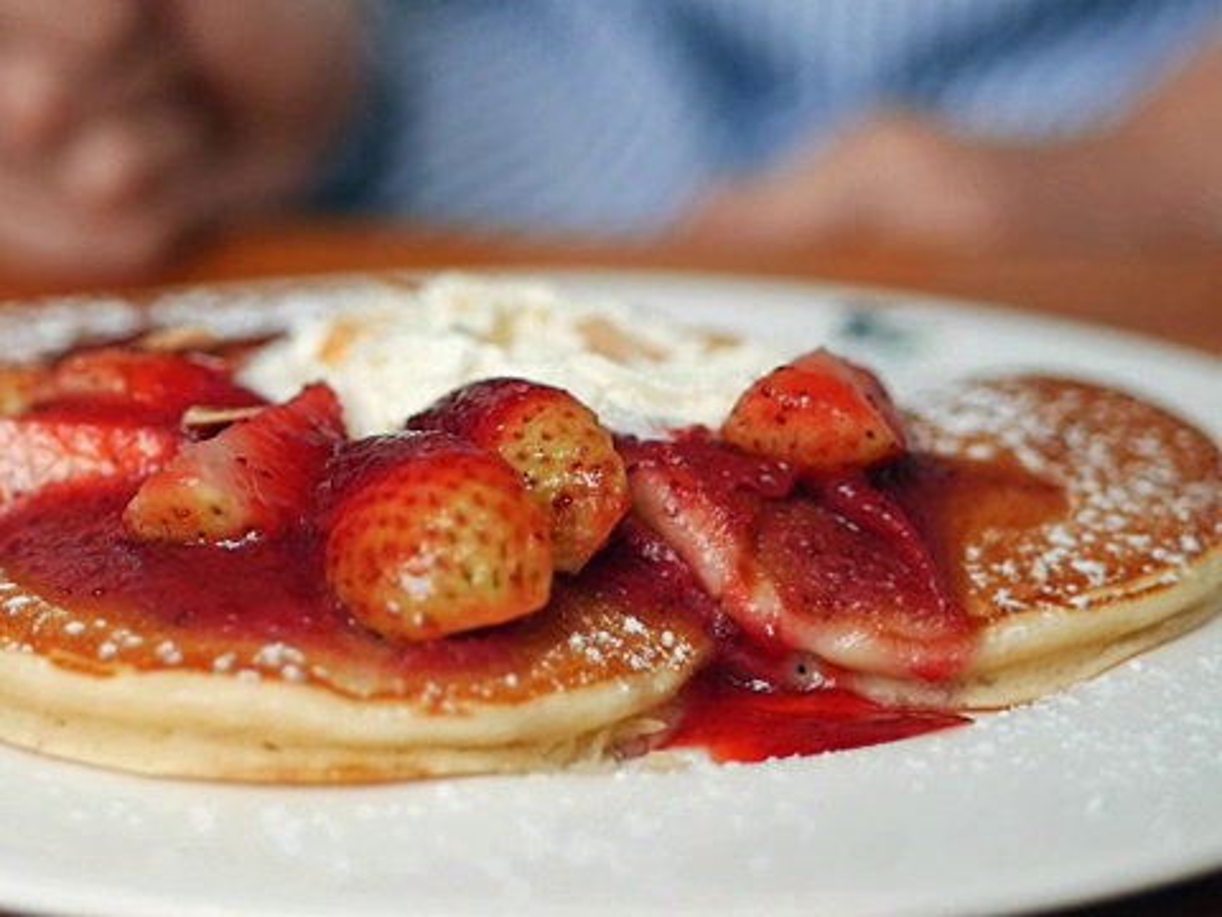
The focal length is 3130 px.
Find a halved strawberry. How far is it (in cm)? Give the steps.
Pixel: (803, 561)
Endpoints: (637, 464), (966, 655)
Size in pixels = sqrt((966 - 637)^2 + (655 - 464)^2) = 380 px
Real size ≈ 5.0 cm
Depth = focal length * real size / size in pixels = 3130 * 5.0 / 380 = 41.2 cm
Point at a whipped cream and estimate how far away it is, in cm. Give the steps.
Pixel: (512, 342)
Endpoints: (268, 347), (777, 362)
Size in pixels = sqrt((777 - 268)^2 + (362 - 347)^2) = 509 px
Real size ≈ 7.5 cm
Depth = focal length * real size / size in pixels = 3130 * 7.5 / 509 = 46.1 cm
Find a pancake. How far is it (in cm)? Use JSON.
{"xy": [288, 671], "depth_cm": 38.7}
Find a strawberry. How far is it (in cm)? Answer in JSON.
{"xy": [6, 462], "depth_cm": 44.4}
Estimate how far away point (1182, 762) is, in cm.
37.8
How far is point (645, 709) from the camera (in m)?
0.40
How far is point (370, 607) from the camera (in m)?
0.39
